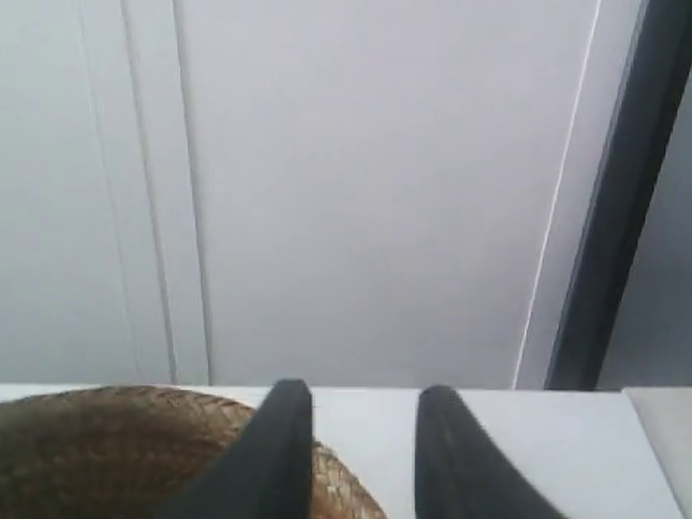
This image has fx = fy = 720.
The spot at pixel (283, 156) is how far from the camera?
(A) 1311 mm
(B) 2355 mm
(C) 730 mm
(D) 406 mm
C
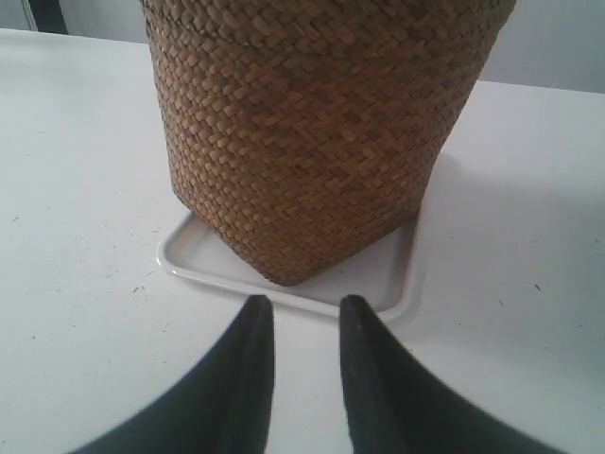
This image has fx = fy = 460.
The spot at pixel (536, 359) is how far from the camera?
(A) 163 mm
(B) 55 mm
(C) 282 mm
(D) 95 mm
C
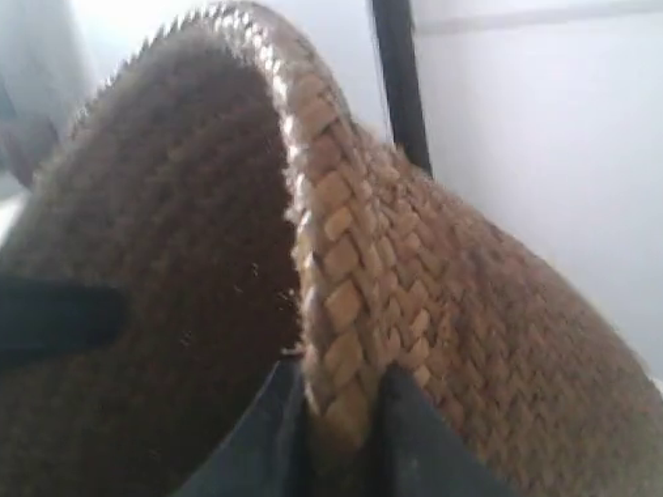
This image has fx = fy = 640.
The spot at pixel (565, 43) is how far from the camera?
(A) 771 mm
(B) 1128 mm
A
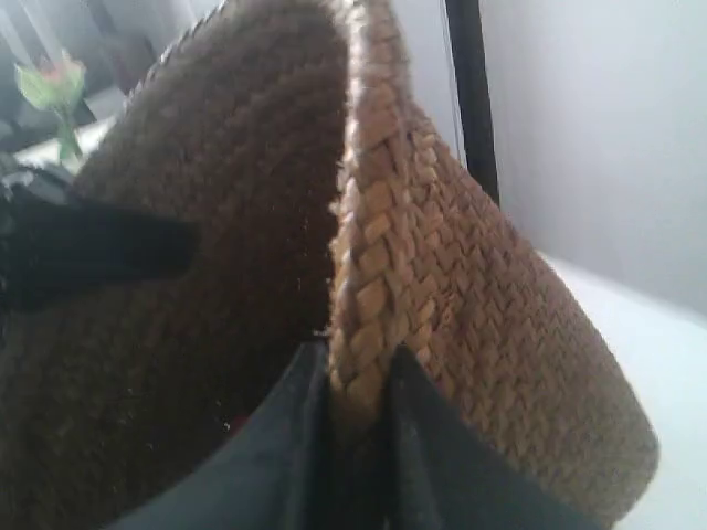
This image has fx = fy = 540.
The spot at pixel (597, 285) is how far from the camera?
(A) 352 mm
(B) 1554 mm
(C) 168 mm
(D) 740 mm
D
